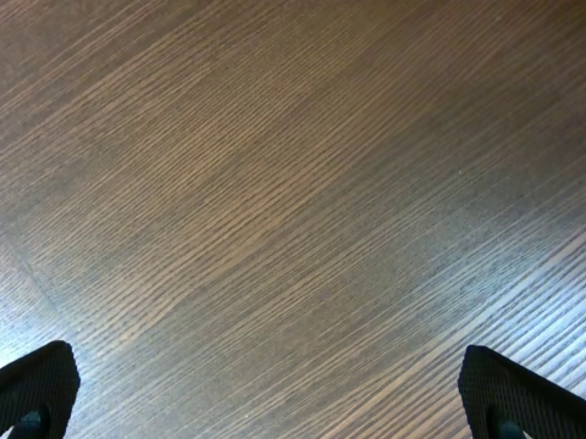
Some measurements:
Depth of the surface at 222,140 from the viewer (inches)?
10
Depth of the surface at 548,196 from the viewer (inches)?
10
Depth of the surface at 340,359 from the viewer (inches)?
10
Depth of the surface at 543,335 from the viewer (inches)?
10
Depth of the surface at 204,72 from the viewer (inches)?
10
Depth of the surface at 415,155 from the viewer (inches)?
10
